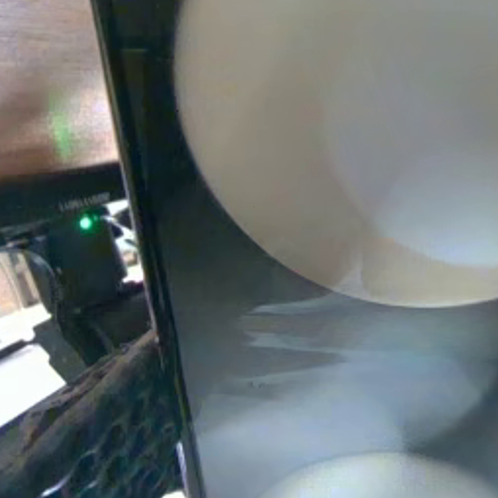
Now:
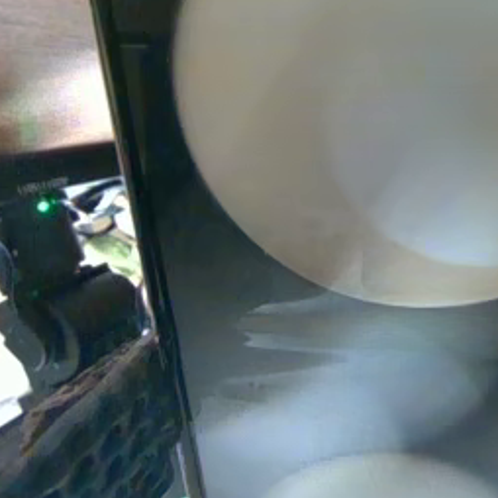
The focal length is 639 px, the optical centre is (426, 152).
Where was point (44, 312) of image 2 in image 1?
[87, 330]
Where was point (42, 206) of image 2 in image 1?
[84, 223]
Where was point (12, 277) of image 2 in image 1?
[56, 294]
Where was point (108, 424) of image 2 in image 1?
on the gripper
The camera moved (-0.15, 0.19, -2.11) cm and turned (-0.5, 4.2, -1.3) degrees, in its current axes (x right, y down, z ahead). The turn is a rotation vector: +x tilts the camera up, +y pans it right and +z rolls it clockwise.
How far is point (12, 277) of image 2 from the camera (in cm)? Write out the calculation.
Same point in image 1: (56, 294)
Lens distortion: too large to triangulate
Estimated depth: about 45.6 cm
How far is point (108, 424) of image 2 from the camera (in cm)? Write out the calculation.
Same point in image 1: it moves with the camera, so can't triangulate
Estimated depth: about 7.2 cm
